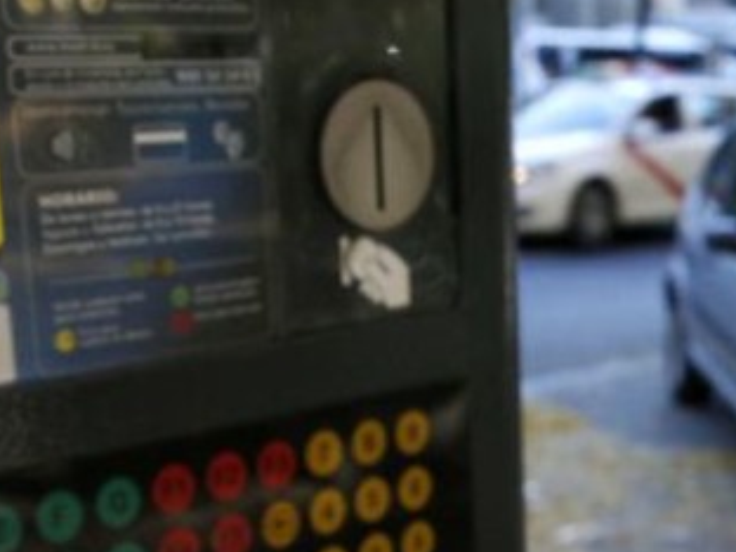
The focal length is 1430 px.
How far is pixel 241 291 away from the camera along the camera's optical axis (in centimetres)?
104

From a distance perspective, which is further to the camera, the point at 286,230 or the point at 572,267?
the point at 572,267

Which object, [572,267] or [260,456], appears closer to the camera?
[260,456]

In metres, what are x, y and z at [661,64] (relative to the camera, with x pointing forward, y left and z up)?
(25.18, -5.20, 3.73)

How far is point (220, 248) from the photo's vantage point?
1.02 meters

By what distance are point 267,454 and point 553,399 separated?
670 cm

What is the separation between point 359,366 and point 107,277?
23 cm

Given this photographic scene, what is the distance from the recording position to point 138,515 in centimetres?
101

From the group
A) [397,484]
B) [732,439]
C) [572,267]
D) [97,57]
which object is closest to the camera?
[97,57]

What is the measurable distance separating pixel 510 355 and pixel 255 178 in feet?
0.97

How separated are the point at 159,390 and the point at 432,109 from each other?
0.31 m

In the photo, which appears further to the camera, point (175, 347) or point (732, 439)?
point (732, 439)

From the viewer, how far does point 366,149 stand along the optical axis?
1089mm

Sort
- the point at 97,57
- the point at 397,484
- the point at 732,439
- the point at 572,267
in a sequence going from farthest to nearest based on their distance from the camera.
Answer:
the point at 572,267
the point at 732,439
the point at 397,484
the point at 97,57

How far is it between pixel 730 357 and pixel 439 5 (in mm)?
5385

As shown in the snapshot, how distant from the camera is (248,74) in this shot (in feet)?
3.37

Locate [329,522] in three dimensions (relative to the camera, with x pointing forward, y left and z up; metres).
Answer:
(1.11, 0.03, -0.19)

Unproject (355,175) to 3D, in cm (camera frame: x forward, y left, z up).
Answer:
(109, 1, 8)

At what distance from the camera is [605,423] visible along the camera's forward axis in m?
7.16

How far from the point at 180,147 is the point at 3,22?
14cm

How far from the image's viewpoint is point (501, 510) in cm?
122

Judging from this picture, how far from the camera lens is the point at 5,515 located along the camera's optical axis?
3.14ft

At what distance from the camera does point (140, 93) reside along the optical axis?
983mm
